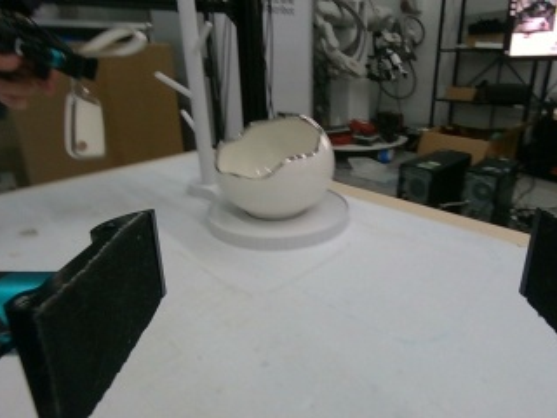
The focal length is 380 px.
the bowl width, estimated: 13.0 cm.
